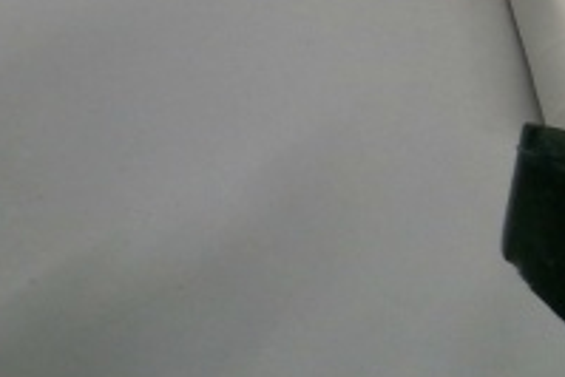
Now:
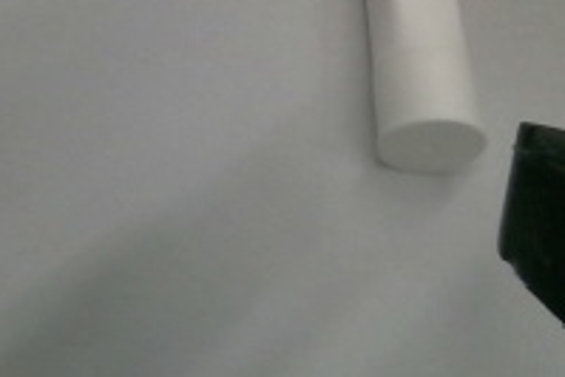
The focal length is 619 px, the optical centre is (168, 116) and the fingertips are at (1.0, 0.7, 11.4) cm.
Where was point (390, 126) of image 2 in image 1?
out of view
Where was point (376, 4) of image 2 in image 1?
[525, 3]
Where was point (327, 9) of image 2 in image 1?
[471, 9]
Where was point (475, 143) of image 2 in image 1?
out of view
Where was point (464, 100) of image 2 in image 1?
out of view
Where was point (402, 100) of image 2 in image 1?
out of view
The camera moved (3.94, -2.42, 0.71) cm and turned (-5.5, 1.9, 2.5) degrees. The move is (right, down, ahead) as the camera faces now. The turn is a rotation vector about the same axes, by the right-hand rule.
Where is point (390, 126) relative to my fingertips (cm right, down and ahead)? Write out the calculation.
Same point in image 1: out of view, so can't triangulate
Depth ≈ 14.7 cm
Right of the camera = (x − centre x) × depth / focal length = (390 − 168) × 14.7 / 619 = 5.3 cm
Down from the camera = (y − centre y) × depth / focal length = (126 − 116) × 14.7 / 619 = 0.2 cm
Offset = (right, down, depth) − fingertips = (5.3, 0.2, 14.7) − (1.0, 0.7, 11.4) = (4.3, -0.5, 3.3) cm
Between the fingers? no
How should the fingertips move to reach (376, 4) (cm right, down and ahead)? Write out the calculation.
Same point in image 1: (525, 3)
Lens distortion: small
Corrected for the turn = (525, 3) rotated by (5.5, -1.9, -2.5) degrees = (500, -72)
Parallax in x = 500 − 376 = 124 px
Pixels from centre = 500 − 168 = 332 px
Depth = (focal length × move right − pixels from centre × move ahead) / parallax = (619 × 3.94 − 332 × 0.71) / 124 = (2438.86 − 235.72) / 124 = 2203.14 / 124 = 17.8 cm
Right of the camera = (x − centre x) × depth / focal length = (376 − 168) × 17.8 / 619 = 6.0 cm
Down from the camera = (y − centre y) × depth / focal length = (4 − 116) × 17.8 / 619 = -3.2 cm
Offset = (right, down, depth) − fingertips = (6.0, -3.2, 17.8) − (1.0, 0.7, 11.4) = (5.0, -3.9, 6.4) cm
Between the fingers? no
